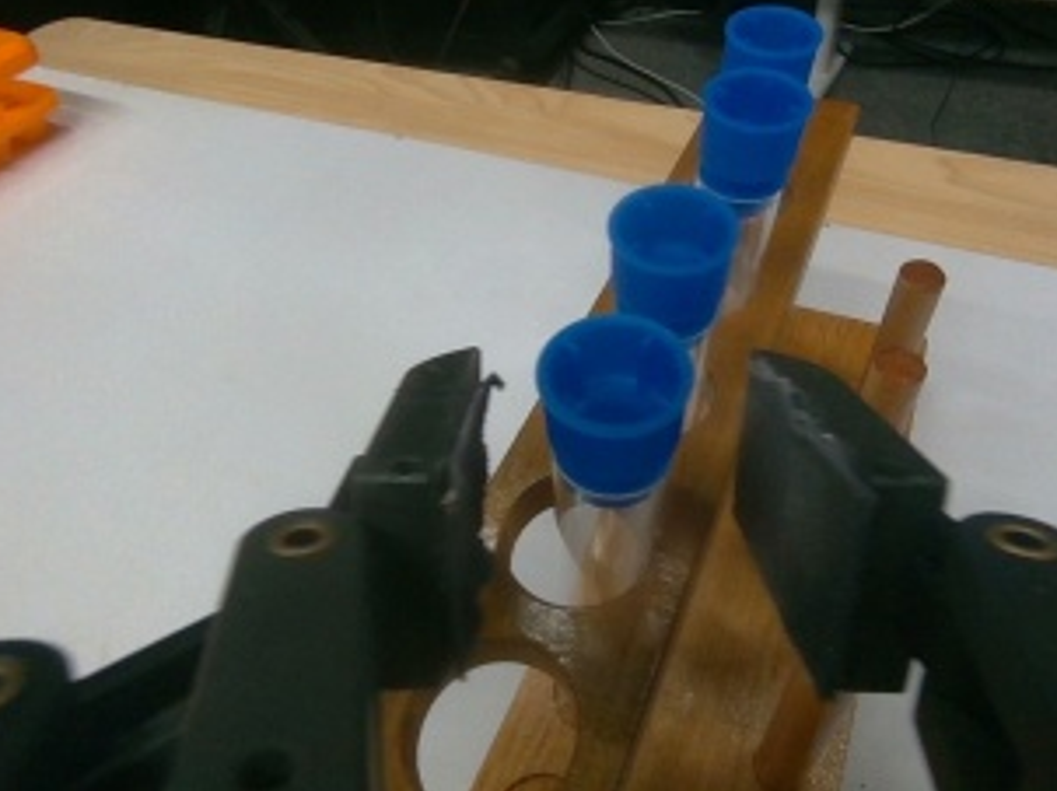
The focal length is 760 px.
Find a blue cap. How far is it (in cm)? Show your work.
Position in the image: (677, 225)
Edges: (614, 264), (729, 264)
Size in the image = 729 − 614 = 115 px
Real size ≈ 1.2 cm
Distance = focal length × real size / size in the image = 760 × 1.2 / 115 = 7.9 cm
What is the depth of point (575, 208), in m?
0.31
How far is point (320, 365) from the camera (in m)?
0.27
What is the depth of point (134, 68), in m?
0.50
